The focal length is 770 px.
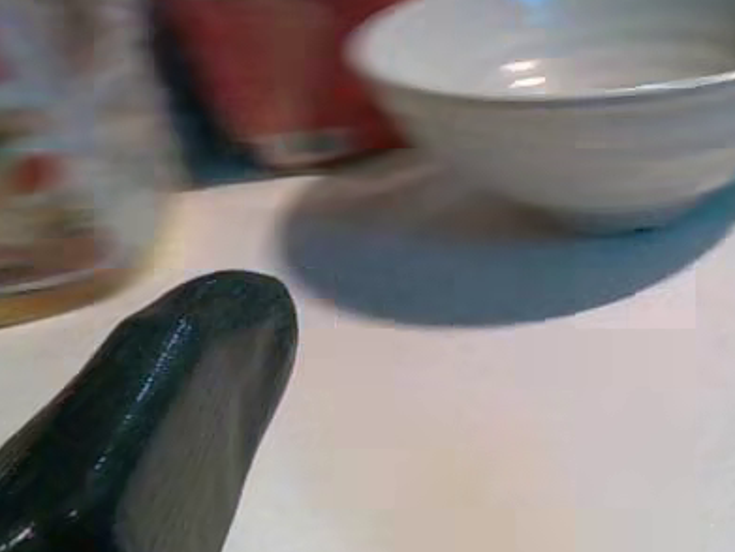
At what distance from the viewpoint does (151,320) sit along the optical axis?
8.1 centimetres

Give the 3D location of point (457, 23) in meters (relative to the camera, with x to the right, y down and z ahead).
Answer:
(0.035, -0.099, 0.292)

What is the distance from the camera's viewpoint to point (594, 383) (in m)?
0.187

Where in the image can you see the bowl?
[615, 89]

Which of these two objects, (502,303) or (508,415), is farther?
(502,303)

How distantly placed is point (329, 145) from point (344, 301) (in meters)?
0.108

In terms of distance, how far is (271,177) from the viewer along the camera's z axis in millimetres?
344

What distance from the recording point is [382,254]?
0.871 feet

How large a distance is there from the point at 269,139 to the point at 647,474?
0.225 m

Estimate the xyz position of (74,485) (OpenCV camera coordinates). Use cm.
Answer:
(-2.3, 1.6, 6.3)

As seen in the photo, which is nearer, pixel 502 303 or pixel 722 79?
pixel 722 79

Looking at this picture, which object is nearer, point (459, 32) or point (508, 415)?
point (508, 415)

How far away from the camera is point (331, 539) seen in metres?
0.167

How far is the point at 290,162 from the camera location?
0.339 meters

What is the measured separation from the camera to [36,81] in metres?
0.237

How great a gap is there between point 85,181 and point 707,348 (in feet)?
0.642

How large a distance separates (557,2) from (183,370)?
0.894 ft

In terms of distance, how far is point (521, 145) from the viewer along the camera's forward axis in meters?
0.193
